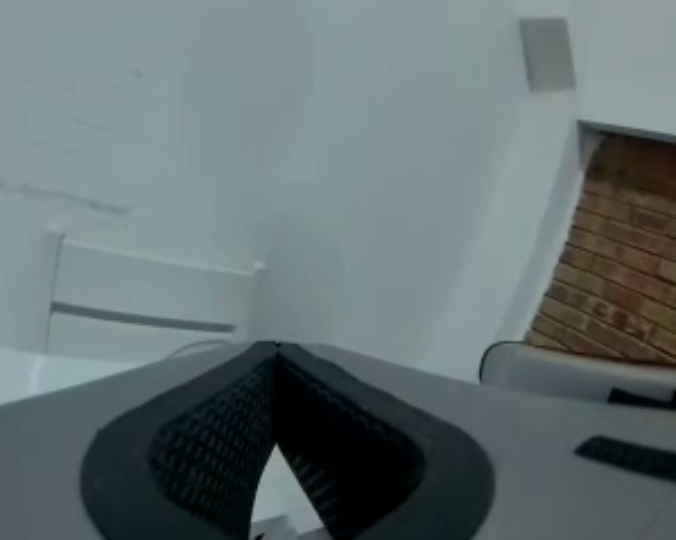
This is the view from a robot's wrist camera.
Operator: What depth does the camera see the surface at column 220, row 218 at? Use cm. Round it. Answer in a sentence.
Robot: In camera coordinates, the surface at column 220, row 218 has a depth of 51 centimetres.
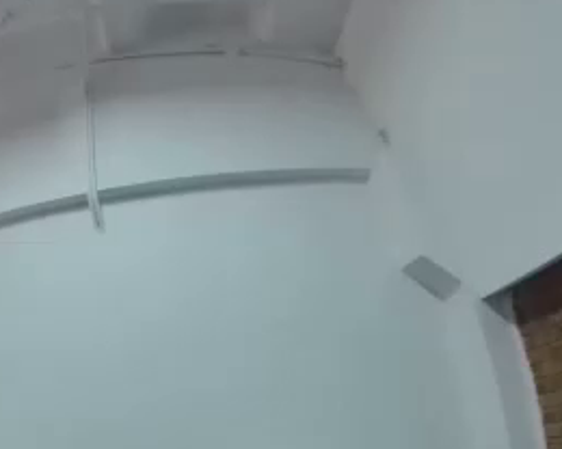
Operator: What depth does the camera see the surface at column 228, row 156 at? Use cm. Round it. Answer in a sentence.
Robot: In camera coordinates, the surface at column 228, row 156 has a depth of 143 centimetres.
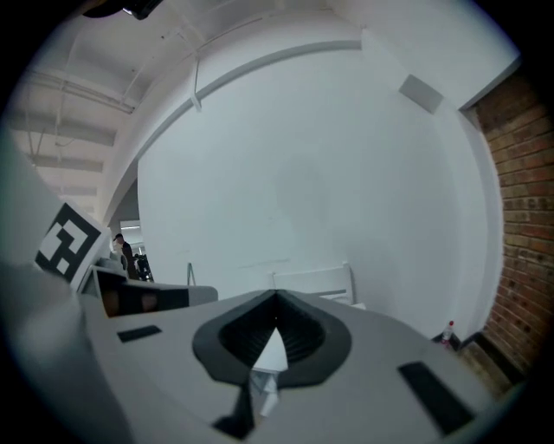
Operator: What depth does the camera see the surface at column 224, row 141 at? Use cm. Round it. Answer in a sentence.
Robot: In camera coordinates, the surface at column 224, row 141 has a depth of 61 centimetres.
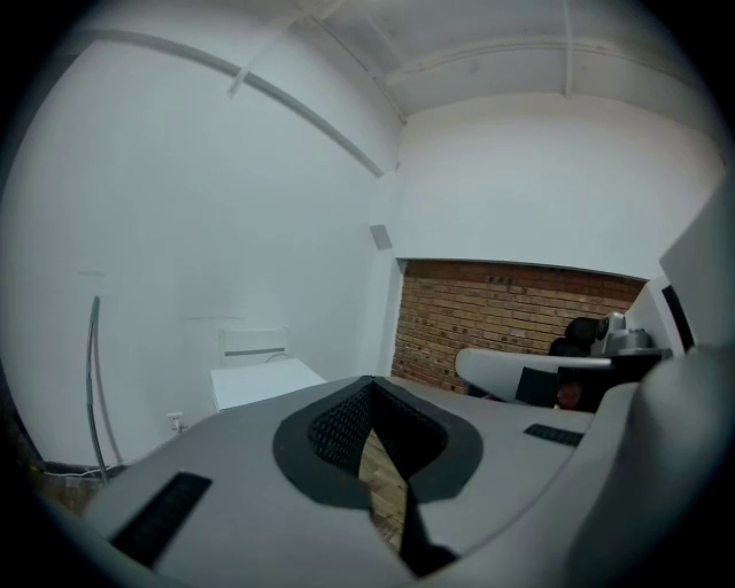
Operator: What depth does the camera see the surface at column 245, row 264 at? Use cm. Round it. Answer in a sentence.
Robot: In camera coordinates, the surface at column 245, row 264 has a depth of 68 centimetres.
